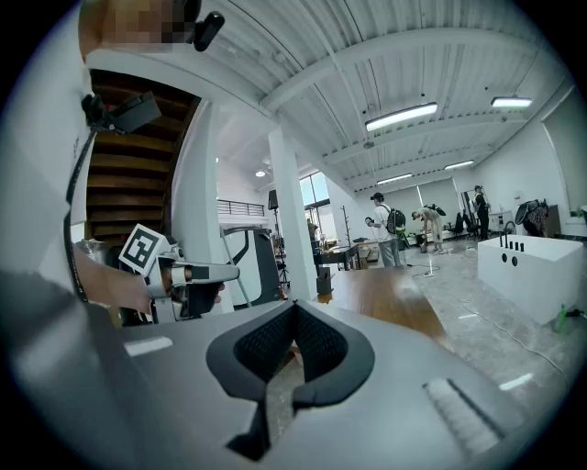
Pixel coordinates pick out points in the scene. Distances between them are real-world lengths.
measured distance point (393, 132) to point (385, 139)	0.21 m.
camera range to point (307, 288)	1.43 m.
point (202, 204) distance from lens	0.97 m.
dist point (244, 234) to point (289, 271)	0.66 m.
